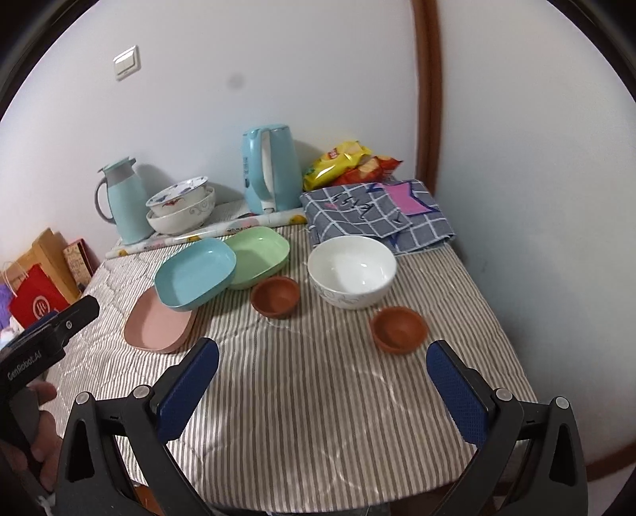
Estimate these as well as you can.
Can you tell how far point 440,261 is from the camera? Approximately 40.6 cm.
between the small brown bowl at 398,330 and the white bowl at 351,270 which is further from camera The white bowl is farther.
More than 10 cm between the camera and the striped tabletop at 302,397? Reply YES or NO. YES.
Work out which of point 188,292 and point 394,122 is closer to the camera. Point 188,292 is closer to the camera.
